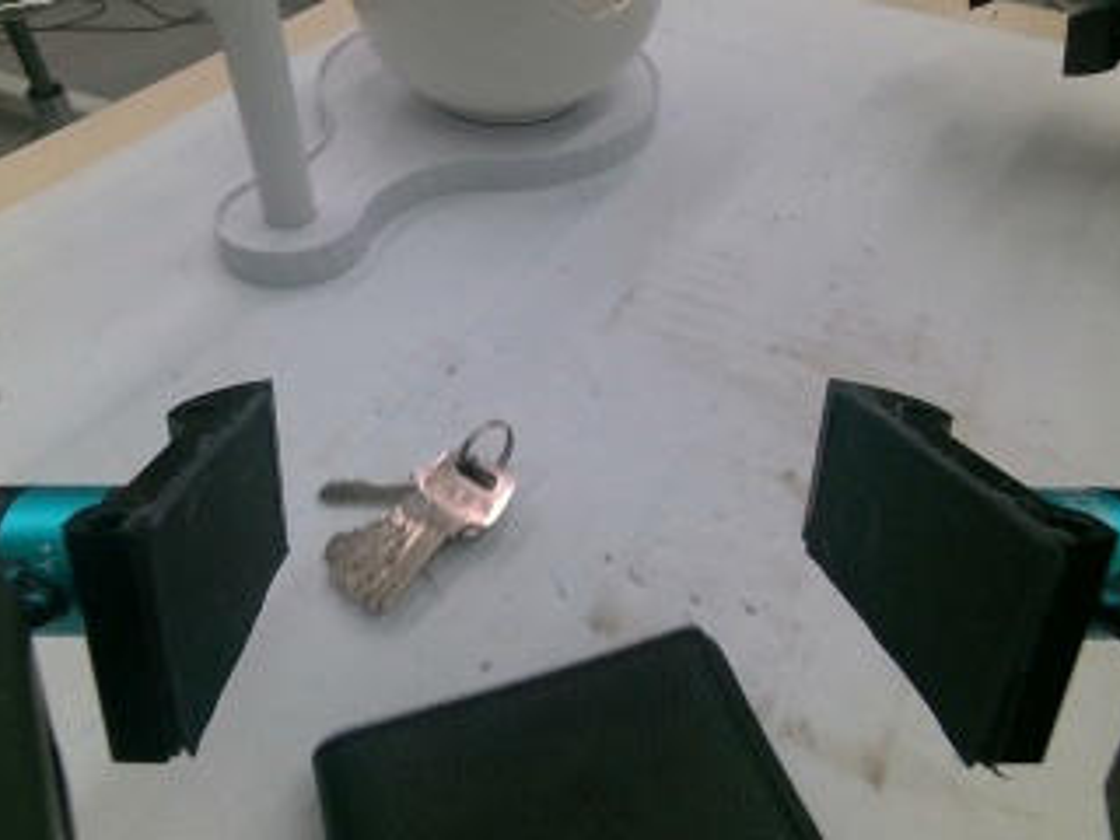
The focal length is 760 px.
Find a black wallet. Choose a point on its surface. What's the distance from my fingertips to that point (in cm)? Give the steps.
Where the fingertips would meet: pixel (544, 470), depth ≈ 11.4 cm
Black wallet: pixel (610, 750), depth ≈ 15.9 cm
Ahead = object depth - fingertip depth = 15.9 - 11.4 = 4.5 cm
Right of the fingertips ≈ 1.8 cm
Down from the fingertips ≈ 6.2 cm
Total distance = √(ahead² + right² + down²) = √(4.5² + 1.8² + 6.2²) = 7.9 cm
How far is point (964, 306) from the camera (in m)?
0.28
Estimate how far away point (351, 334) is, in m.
0.27
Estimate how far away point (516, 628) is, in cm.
19.5
